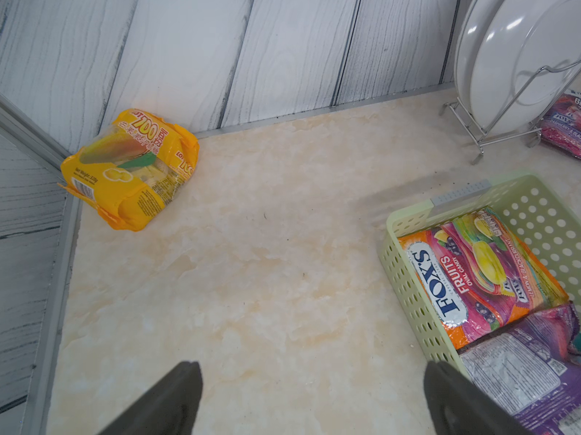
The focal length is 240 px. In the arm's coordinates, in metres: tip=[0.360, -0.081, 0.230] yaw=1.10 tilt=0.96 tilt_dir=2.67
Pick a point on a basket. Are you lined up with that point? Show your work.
Basket: at (534, 209)
Spot straight below the gripper: (306, 368)
Offset right in the picture ≈ 0.288 m
Offset up in the picture ≈ 0.167 m
Picture right, in the arm's axes = (cos(yaw), sin(yaw)) = (cos(1.10), sin(1.10)) = (0.454, 0.891)
Picture up, in the arm's axes = (-sin(yaw), cos(yaw)) = (-0.891, 0.454)
Move = offset right × picture right + offset up × picture up = 0.288 × (0.454, 0.891) + 0.167 × (-0.891, 0.454) = (-0.018, 0.332) m
Target = tip + move = (0.360, -0.081) + (-0.018, 0.332) = (0.342, 0.251) m
Distance to move = √((-0.018)² + 0.332²) = 0.332 m
Lined up (within 0.02 m)? 0.332 ≥ 0.02, so no
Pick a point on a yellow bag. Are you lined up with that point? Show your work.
Yellow bag: at (125, 174)
Spot straight below the gripper: (306, 368)
Offset right in the picture ≈ -0.253 m
Offset up in the picture ≈ 0.224 m
Picture right, in the arm's axes = (cos(yaw), sin(yaw)) = (cos(1.10), sin(1.10)) = (0.454, 0.891)
Picture up, in the arm's axes = (-sin(yaw), cos(yaw)) = (-0.891, 0.454)
Move = offset right × picture right + offset up × picture up = -0.253 × (0.454, 0.891) + 0.224 × (-0.891, 0.454) = (-0.314, -0.124) m
Target = tip + move = (0.360, -0.081) + (-0.314, -0.124) = (0.046, -0.205) m
Distance to move = √((-0.314)² + (-0.124)²) = 0.338 m
Lined up (within 0.02 m)? 0.338 ≥ 0.02, so no
